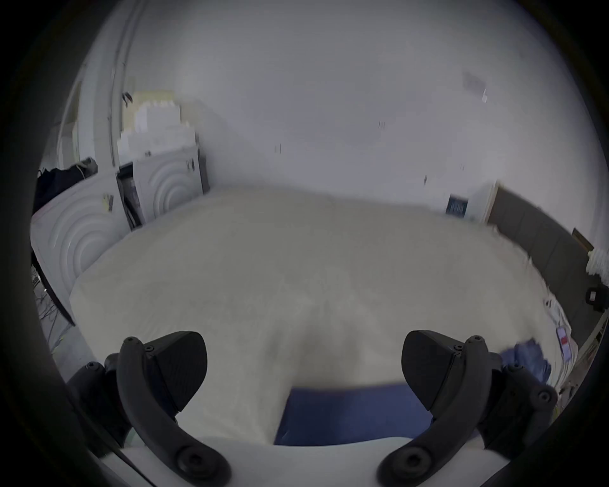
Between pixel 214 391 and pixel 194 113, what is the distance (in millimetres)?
1673

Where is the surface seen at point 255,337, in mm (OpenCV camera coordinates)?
(-97, 180, 310)

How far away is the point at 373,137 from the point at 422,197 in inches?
19.75

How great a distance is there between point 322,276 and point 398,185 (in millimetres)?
908

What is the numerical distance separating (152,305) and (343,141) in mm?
1177

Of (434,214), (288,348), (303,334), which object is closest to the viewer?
(288,348)

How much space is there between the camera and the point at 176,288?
383 mm

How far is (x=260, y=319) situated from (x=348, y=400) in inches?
9.09

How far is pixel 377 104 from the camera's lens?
79.1 centimetres

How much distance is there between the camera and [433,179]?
0.930 m

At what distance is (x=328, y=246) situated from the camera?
58.4 cm

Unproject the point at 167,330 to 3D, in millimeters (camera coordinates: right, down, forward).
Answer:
(-293, 186, 281)

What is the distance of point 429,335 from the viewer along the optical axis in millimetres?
62

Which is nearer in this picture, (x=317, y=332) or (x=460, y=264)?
(x=317, y=332)

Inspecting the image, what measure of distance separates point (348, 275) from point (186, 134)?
137.4cm

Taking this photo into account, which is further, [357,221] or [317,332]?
[357,221]

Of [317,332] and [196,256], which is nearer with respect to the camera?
[317,332]

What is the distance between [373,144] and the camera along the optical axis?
0.927 m

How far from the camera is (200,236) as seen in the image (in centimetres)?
59.7

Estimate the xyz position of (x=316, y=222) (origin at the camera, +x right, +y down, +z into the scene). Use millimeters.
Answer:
(45, -89, 738)

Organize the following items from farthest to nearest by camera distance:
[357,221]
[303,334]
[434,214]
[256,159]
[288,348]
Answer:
[256,159] → [434,214] → [357,221] → [303,334] → [288,348]

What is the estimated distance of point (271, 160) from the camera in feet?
3.663

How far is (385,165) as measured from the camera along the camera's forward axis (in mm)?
974
